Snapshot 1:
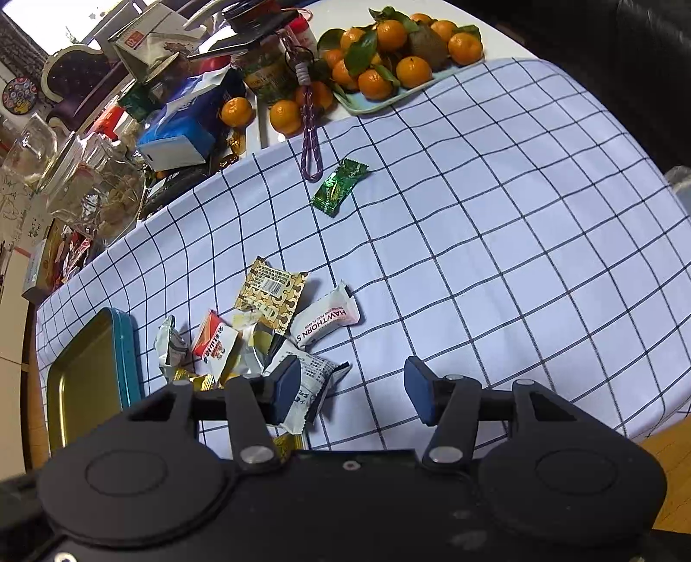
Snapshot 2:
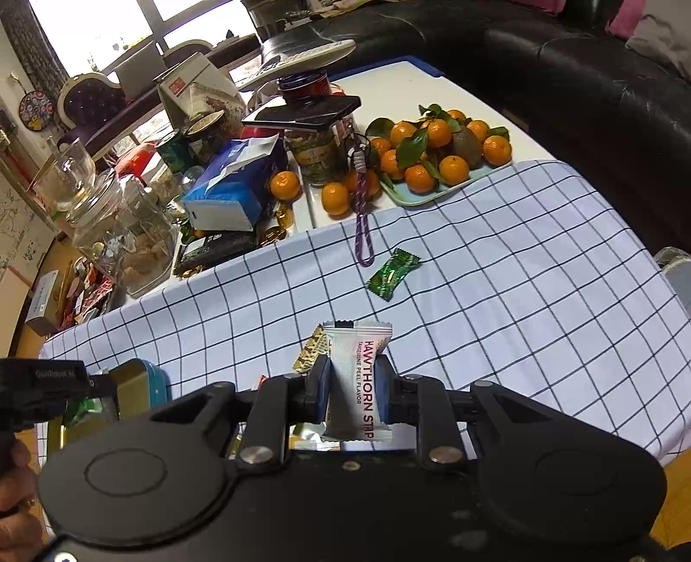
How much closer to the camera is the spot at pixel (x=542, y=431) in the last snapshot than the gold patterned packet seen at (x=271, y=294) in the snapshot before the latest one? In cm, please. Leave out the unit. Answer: 19.4
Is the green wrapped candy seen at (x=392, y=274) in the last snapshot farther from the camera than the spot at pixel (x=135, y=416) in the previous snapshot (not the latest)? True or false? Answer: true
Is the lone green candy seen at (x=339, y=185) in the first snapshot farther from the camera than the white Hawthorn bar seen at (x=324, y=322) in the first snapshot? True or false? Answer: true
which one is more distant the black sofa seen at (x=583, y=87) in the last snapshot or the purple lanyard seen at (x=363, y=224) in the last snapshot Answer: black sofa
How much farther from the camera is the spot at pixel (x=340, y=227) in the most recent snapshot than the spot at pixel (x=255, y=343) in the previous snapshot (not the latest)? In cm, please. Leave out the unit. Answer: 13.3
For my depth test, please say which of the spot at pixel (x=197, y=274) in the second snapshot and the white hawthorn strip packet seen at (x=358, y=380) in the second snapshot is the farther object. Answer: spot at pixel (x=197, y=274) in the second snapshot
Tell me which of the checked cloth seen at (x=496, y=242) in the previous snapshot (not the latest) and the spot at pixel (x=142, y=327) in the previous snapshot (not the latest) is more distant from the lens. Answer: spot at pixel (x=142, y=327) in the previous snapshot (not the latest)
